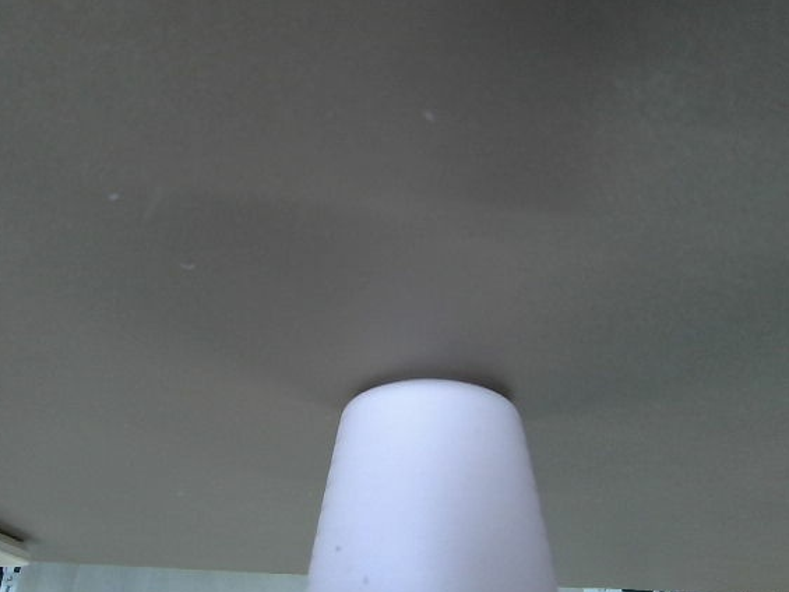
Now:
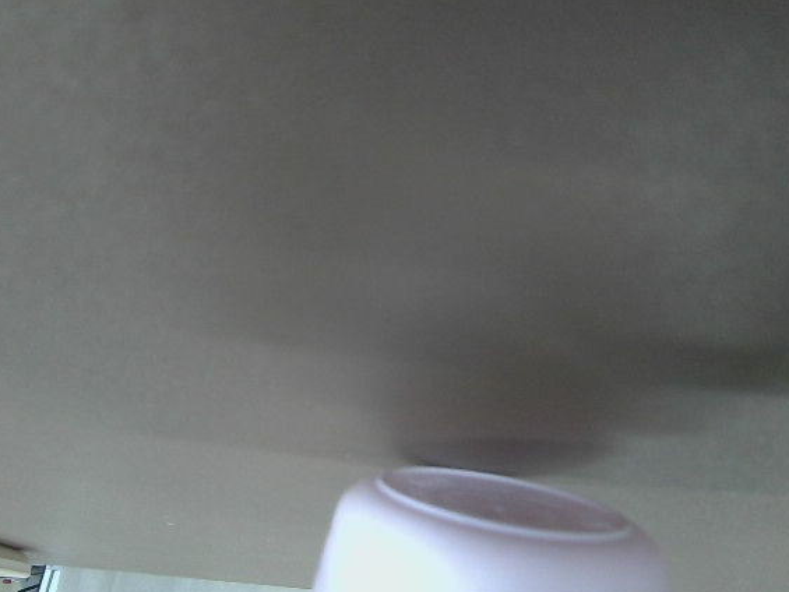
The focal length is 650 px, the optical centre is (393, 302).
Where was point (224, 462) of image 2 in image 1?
[241, 425]
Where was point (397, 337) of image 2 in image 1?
[356, 338]
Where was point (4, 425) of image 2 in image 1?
[106, 401]
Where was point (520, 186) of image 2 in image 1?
[404, 278]
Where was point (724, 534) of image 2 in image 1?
[565, 470]
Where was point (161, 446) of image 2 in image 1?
[204, 413]
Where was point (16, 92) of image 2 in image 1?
[223, 248]
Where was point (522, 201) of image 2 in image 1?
[406, 283]
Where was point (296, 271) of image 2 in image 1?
[313, 308]
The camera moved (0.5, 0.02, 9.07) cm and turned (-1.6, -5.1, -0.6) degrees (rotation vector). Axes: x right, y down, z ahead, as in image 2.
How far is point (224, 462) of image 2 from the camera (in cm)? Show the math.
In image 1: (241, 425)
Lens distortion: small
With the camera's turn undone = (241, 425) rotated by (1.6, 5.1, 0.6) degrees = (300, 403)
Disparity in x = 300 − 224 = 76 px
Pixels from centre = 300 − 393 = -93 px
Depth = (focal length × move right − pixels from centre × move ahead) ÷ disparity = (650 × 0.5 − (-93) × 9.07) ÷ 76 = (325 − (-843.51)) ÷ 76 = 1168.51 ÷ 76 = 15.4 cm
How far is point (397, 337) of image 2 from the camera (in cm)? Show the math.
In image 1: (356, 338)
Lens distortion: small
With the camera's turn undone = (356, 338) rotated by (1.6, 5.1, 0.6) degrees = (414, 320)
Disparity in x = 414 − 397 = 17 px
Pixels from centre = 414 − 393 = 21 px
Depth = (focal length × move right − pixels from centre × move ahead) ÷ disparity = (650 × 0.5 − 21 × 9.07) ÷ 17 = (325 − 190.47) ÷ 17 = 134.53 ÷ 17 = 7.9 cm
